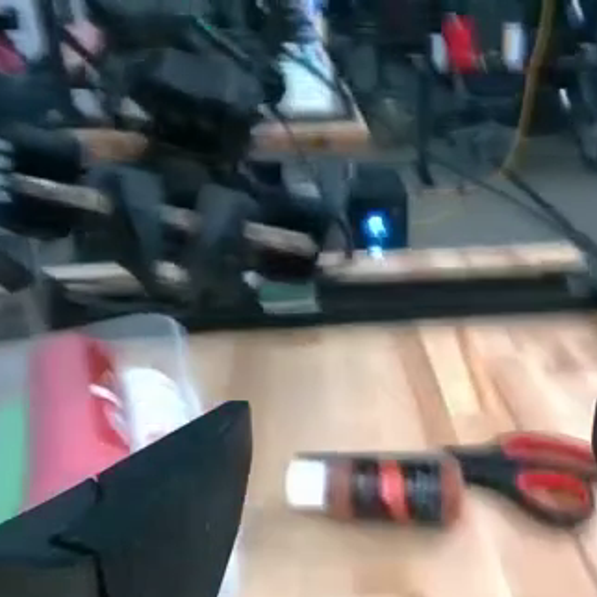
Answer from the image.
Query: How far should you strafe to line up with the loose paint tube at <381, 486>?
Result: 1.2 centimetres to the left
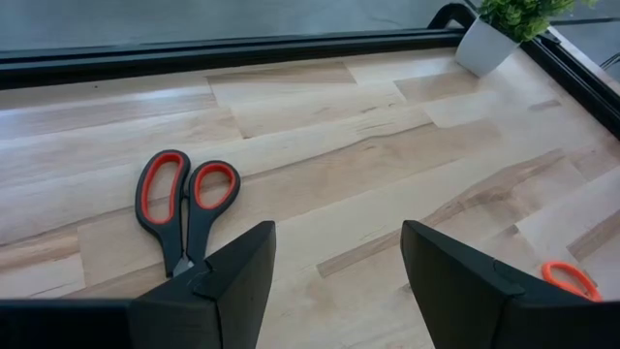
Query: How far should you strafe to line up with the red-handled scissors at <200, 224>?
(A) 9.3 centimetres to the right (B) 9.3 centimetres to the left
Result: (B) 9.3 centimetres to the left
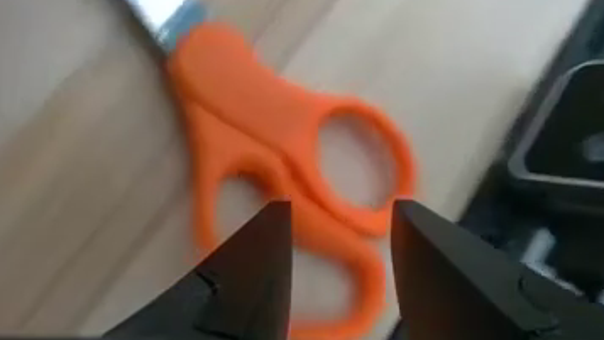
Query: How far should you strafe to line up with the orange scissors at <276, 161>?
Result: 1.4 centimetres to the left
